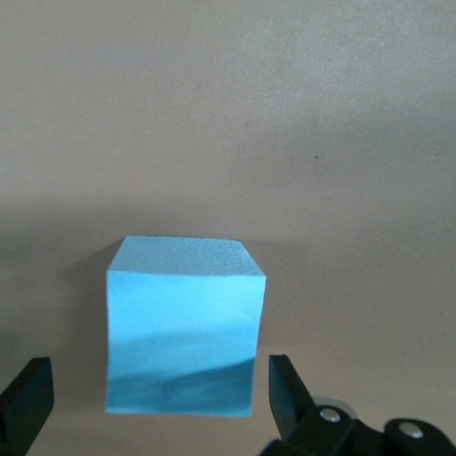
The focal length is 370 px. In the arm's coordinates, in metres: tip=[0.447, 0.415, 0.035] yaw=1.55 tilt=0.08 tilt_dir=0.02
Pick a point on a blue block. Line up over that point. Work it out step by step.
Blue block: at (183, 328)
Going straight down, the gripper lands at: (161, 363)
Offset right in the picture ≈ 0.010 m
Offset up in the picture ≈ 0.027 m
Picture right, in the arm's axes = (cos(yaw), sin(yaw)) = (cos(1.55), sin(1.55)) = (0.021, 1.000)
Picture up, in the arm's axes = (-sin(yaw), cos(yaw)) = (-1.000, 0.021)
Move = offset right × picture right + offset up × picture up = 0.010 × (0.021, 1.000) + 0.027 × (-1.000, 0.021) = (-0.027, 0.011) m
Goal = tip + move = (0.447, 0.415) + (-0.027, 0.011) = (0.420, 0.426) m
Length of the move = √((-0.027)² + 0.011²) = 0.029 m
Lined up to begin with (within 0.02 m)? 0.029 ≥ 0.02, so no
